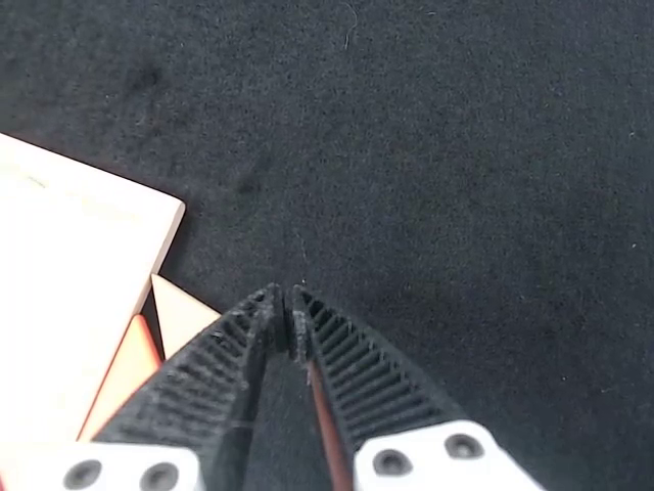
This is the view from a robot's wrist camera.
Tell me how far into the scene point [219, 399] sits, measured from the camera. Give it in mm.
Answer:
92 mm.
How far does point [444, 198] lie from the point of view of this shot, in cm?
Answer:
18.3 cm.
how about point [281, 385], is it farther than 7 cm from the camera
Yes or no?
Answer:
Yes.
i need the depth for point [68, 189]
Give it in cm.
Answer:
16.8 cm.
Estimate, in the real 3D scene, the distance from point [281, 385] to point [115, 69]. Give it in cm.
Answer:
13.4 cm.
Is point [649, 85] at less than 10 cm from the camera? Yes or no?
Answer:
No.
